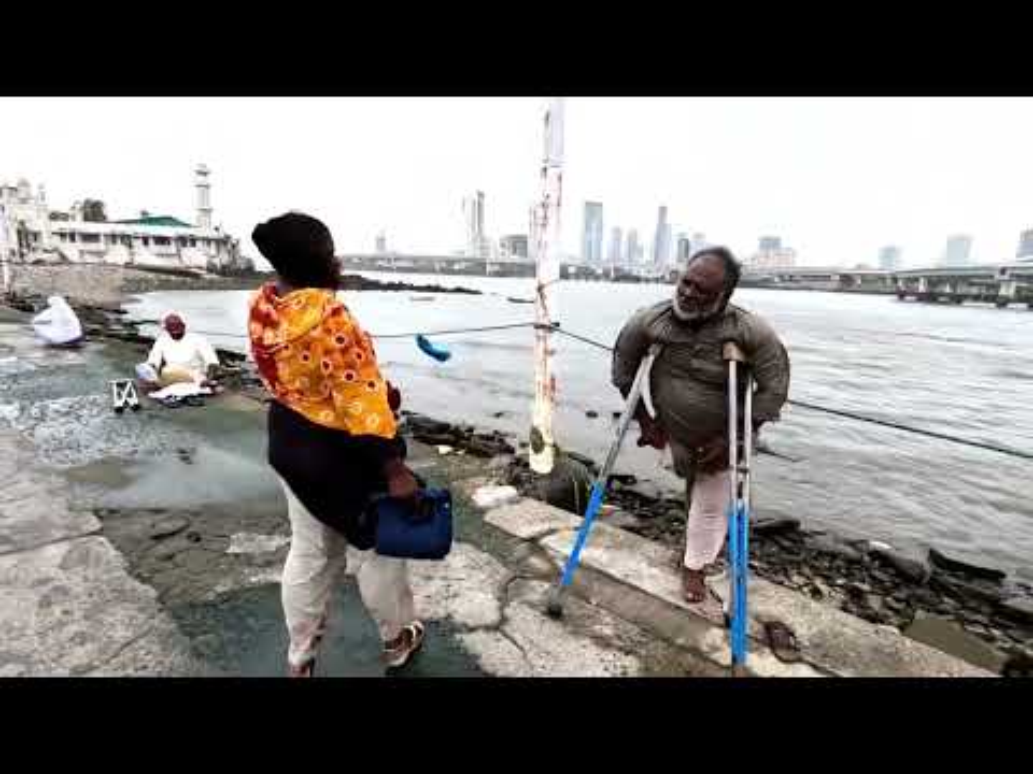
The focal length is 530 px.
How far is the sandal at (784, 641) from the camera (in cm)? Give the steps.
Edge pixels: (774, 619), (789, 663)
Actual size ≈ 25.3 cm
Size in pixels = √((789 − 774)² + (663 − 619)²) = 46 px
Depth = focal length × actual size / size in pixels = 530 × 25.3 / 46 = 291.5 cm
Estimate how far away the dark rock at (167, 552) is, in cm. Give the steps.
Edge pixels: (153, 555), (185, 547)
Actual size ≈ 22.8 cm
Size in pixels = √((185 − 153)² + (555 − 547)²) = 33 px
Depth = focal length × actual size / size in pixels = 530 × 22.8 / 33 = 366.2 cm
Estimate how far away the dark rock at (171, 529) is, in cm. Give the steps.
Edge pixels: (150, 535), (189, 523)
Actual size ≈ 30.8 cm
Size in pixels = √((189 − 150)² + (535 − 523)²) = 41 px
Depth = focal length × actual size / size in pixels = 530 × 30.8 / 41 = 398.1 cm
